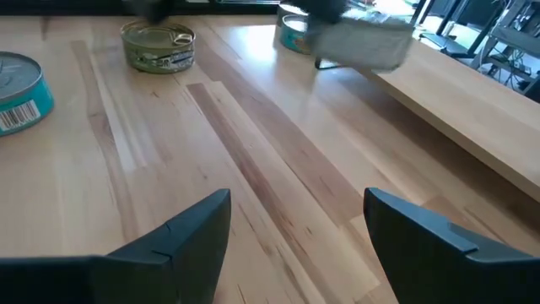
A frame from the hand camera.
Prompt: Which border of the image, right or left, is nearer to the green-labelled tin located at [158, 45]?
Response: left

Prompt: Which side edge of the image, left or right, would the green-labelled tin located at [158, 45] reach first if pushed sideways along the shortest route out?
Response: left

